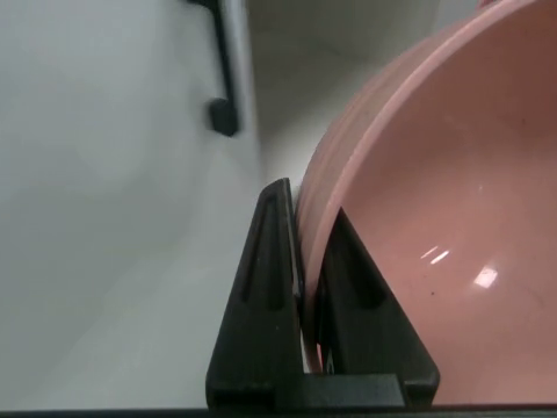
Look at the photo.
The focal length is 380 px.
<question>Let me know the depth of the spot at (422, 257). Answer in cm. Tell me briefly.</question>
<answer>The spot at (422, 257) sits about 15 cm away.</answer>
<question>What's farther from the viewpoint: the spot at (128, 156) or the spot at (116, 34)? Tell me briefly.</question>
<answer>The spot at (128, 156) is farther.</answer>
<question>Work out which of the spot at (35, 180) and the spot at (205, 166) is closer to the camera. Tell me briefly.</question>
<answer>The spot at (35, 180), it seems.</answer>
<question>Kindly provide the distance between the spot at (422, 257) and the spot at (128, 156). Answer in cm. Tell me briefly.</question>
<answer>Just about 15 cm.</answer>
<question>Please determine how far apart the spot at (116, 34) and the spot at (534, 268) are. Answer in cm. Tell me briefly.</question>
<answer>approx 20 cm</answer>
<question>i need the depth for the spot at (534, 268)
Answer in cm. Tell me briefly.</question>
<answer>It's 15 cm away.</answer>
